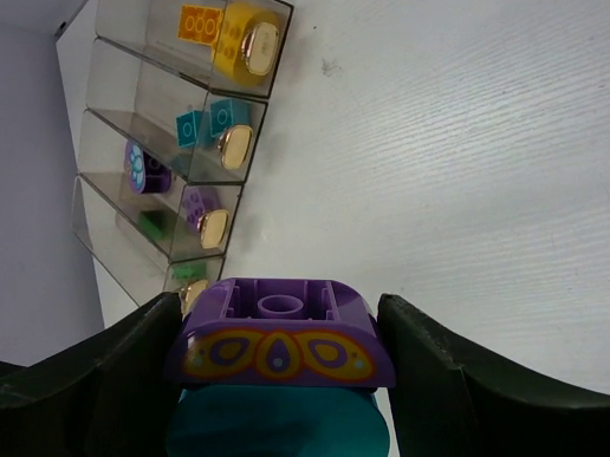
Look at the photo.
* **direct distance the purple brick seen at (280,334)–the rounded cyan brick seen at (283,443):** 3 centimeters.
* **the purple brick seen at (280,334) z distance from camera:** 11 centimeters.
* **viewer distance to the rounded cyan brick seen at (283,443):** 11 centimeters.
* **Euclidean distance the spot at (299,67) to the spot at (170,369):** 32 centimeters.
